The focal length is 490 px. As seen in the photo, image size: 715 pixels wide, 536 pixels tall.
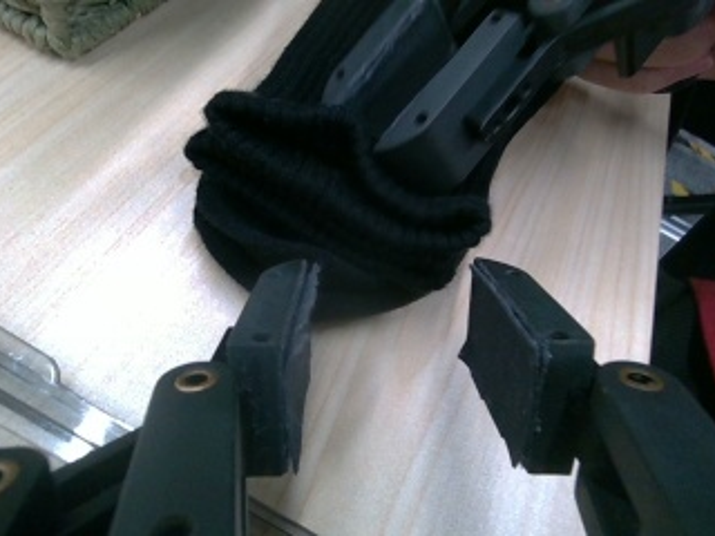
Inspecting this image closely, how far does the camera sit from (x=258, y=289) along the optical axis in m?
0.083

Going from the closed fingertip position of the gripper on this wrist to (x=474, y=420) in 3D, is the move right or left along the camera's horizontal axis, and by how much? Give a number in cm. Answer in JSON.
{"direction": "right", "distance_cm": 2.4}

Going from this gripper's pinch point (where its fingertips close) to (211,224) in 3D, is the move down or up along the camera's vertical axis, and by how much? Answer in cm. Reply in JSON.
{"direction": "up", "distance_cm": 1.9}

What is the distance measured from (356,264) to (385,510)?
0.191ft

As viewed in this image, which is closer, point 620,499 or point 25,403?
point 620,499

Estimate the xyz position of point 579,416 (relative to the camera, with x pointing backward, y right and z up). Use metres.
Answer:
(-0.076, 0.034, -0.023)

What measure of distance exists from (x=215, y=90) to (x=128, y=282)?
0.073m

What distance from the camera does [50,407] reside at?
0.099 m

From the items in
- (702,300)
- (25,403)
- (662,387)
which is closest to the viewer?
(662,387)

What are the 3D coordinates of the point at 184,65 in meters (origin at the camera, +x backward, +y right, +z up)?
(-0.156, -0.057, 0.066)

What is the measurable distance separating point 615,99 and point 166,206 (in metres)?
0.207

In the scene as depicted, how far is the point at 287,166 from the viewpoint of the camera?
117 mm

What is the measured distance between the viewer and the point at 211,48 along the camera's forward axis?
0.537ft

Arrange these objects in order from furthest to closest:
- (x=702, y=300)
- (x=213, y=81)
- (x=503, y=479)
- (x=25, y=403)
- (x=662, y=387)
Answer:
(x=702, y=300) > (x=213, y=81) > (x=503, y=479) > (x=25, y=403) > (x=662, y=387)

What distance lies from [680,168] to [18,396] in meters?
1.627

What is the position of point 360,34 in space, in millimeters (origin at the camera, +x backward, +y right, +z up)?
(-134, 1, 65)

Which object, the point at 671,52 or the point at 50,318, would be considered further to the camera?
the point at 671,52

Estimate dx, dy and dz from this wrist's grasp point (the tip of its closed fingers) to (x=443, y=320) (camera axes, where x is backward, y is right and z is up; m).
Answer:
(-0.027, 0.018, -0.008)

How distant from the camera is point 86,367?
10.6cm

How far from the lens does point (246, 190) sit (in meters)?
0.122

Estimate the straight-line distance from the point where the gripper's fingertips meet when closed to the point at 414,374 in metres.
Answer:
0.027

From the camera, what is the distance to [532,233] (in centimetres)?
16.8

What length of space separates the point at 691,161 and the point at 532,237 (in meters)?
1.549

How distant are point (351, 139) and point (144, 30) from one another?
9.6cm

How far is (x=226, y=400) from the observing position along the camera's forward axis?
0.203 ft

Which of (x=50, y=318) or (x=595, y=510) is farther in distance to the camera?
(x=50, y=318)

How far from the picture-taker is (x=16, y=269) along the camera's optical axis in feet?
0.364
